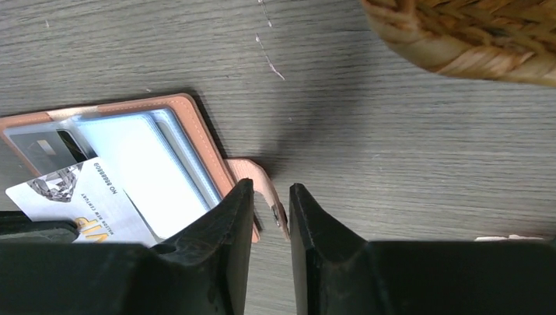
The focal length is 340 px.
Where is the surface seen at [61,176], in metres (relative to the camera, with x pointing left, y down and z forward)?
(0.124, 0.011, 0.191)

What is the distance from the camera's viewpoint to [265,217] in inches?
7.80

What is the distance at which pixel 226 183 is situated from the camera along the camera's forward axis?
0.18 m

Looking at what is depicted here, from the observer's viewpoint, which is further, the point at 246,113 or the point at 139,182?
the point at 139,182

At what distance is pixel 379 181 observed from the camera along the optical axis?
156 millimetres

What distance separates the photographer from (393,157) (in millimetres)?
144

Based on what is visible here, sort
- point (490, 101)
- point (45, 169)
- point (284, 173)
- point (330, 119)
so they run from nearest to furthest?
point (490, 101) → point (330, 119) → point (284, 173) → point (45, 169)

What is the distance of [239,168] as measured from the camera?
0.567ft

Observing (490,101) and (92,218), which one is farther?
(92,218)

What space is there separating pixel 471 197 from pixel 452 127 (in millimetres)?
39

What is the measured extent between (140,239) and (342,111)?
171mm

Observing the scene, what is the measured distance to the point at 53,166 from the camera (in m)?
0.21

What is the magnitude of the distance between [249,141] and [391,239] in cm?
9.2

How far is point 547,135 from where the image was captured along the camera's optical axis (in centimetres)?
11.8

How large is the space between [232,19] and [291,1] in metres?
0.02

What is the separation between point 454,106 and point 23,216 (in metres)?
0.24

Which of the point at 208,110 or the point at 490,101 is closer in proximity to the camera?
the point at 490,101

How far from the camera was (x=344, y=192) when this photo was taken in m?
0.17

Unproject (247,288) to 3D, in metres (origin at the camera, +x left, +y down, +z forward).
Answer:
(0.024, 0.104, 0.268)

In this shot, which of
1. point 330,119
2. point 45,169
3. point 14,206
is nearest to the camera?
point 330,119

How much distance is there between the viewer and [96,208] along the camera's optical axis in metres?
0.21

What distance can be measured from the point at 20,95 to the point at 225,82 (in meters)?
0.14

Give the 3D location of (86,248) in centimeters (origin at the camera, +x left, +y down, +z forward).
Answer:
(2.0, 0.9, 3.4)
